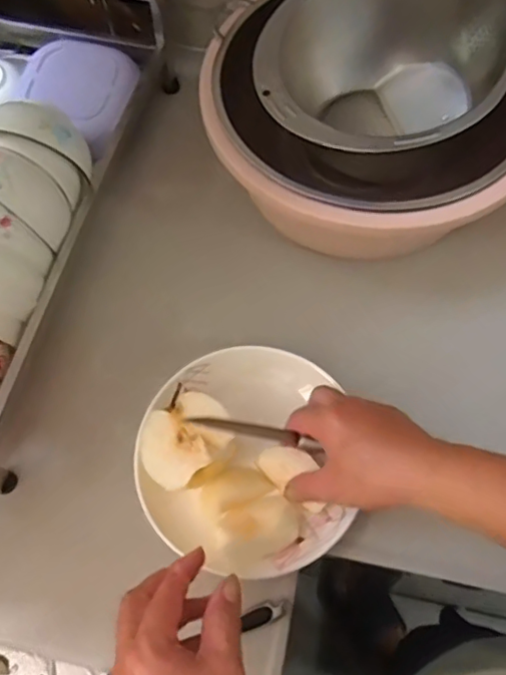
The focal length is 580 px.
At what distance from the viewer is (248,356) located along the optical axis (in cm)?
55.3

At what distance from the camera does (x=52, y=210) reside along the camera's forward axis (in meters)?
0.56

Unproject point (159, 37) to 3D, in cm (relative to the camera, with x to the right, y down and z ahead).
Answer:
(-10.6, -34.1, 66.9)

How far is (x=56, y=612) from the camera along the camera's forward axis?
519 millimetres

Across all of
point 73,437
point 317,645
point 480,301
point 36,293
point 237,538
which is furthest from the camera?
point 317,645

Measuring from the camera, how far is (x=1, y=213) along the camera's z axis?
51.4 cm

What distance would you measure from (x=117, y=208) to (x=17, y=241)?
8.50 inches

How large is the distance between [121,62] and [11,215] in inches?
10.04

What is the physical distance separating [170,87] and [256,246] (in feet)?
0.74

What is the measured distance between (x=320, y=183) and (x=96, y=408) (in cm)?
35.0

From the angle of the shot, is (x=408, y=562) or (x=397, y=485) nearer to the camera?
(x=397, y=485)

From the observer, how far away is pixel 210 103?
557 mm

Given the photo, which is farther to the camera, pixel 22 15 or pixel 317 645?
pixel 317 645

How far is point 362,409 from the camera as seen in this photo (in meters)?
0.45

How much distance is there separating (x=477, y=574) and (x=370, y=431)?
0.19 meters

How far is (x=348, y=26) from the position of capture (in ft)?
1.97

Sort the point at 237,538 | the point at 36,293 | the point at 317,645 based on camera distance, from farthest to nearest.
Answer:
the point at 317,645 → the point at 36,293 → the point at 237,538

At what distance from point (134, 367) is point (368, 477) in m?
0.35

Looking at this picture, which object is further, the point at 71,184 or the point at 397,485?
the point at 71,184

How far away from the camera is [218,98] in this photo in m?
0.56

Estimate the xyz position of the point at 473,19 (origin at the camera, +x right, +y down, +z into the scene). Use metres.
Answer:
(0.223, -0.321, 0.594)

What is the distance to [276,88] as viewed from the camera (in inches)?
21.70

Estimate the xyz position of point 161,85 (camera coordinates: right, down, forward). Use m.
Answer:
(-0.114, -0.314, 0.733)
